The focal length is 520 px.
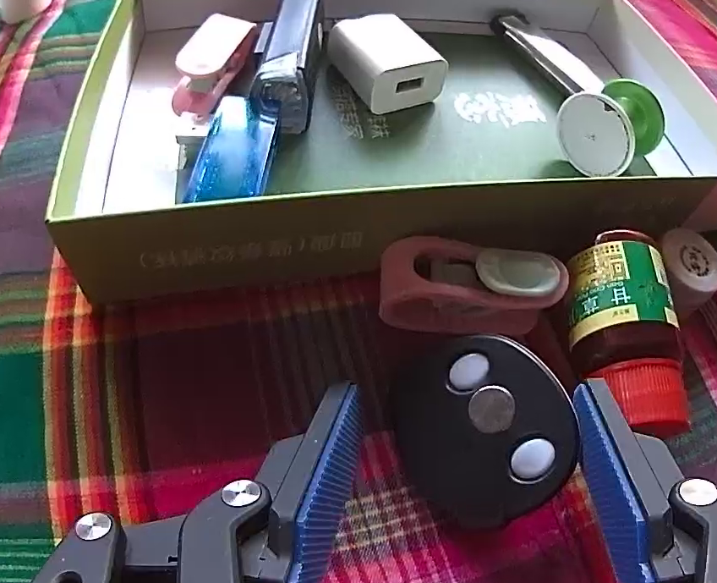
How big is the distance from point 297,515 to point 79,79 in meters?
0.203

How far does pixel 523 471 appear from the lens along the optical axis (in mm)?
103

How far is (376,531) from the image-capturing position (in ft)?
0.377

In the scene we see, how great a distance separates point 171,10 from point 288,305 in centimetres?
15.7

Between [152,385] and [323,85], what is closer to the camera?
[152,385]

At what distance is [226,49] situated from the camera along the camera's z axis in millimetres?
169

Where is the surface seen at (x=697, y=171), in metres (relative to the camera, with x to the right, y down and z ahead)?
(0.149, -0.053, 0.191)

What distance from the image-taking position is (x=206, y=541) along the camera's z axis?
0.071m

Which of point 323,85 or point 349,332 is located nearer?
point 349,332

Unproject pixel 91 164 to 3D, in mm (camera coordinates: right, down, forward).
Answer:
(-84, -37, 143)

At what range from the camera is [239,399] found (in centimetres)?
13.0

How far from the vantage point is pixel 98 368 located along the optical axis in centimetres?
13.0

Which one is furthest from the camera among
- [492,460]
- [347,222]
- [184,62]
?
[184,62]

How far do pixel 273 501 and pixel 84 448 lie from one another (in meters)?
0.068

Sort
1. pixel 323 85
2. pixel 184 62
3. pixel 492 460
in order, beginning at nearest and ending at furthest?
pixel 492 460 → pixel 184 62 → pixel 323 85

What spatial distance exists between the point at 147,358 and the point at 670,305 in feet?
0.465

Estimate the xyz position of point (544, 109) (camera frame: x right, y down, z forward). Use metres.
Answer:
(0.078, -0.079, 0.205)

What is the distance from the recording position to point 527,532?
0.116m

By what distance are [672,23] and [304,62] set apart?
311 mm

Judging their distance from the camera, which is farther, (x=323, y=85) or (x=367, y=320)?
(x=323, y=85)

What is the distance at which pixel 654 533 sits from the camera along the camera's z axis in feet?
0.212

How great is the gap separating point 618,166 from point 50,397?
0.199 m

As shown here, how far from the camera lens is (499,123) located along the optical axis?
196 mm
